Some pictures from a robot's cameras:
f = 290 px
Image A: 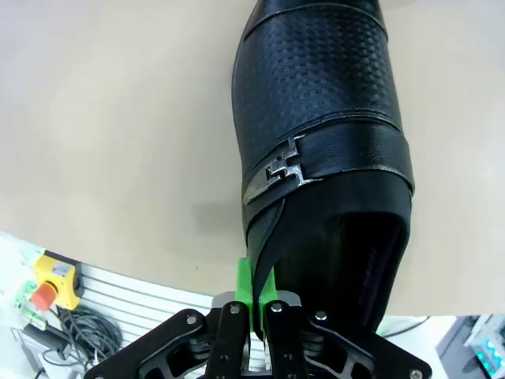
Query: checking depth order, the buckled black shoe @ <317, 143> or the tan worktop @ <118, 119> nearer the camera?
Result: buckled black shoe
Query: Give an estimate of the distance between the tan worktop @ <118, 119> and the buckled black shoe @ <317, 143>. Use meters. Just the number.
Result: 0.167
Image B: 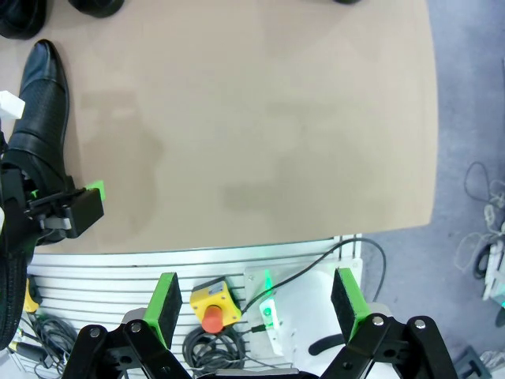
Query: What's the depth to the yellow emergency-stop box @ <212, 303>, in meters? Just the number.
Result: 0.494
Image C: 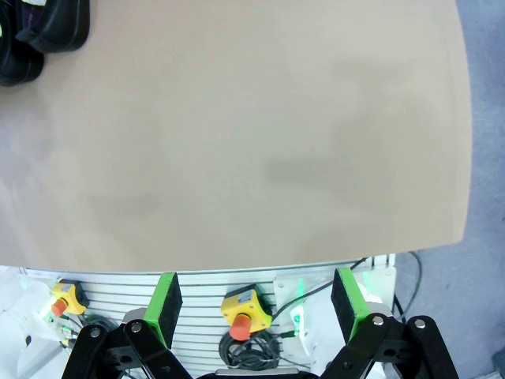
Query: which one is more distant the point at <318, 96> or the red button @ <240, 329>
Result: red button @ <240, 329>
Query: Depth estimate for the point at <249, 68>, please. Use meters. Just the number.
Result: 0.297
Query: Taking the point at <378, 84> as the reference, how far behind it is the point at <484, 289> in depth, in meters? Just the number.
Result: 1.029
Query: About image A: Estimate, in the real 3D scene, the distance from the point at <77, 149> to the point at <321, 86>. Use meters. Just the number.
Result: 0.205
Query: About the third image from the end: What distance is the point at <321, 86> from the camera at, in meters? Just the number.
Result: 0.119
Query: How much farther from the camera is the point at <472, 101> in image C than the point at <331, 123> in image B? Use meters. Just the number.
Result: 0.650
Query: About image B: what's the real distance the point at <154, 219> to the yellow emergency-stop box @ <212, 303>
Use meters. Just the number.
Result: 0.216
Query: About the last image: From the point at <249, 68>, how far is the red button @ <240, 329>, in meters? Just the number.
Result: 0.420
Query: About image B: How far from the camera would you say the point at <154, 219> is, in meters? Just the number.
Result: 0.367
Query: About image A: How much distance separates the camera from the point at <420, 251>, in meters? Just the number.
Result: 0.252
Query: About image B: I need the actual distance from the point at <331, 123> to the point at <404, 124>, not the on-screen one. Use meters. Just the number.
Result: 0.112
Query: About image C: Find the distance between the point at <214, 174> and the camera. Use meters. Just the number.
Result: 0.344
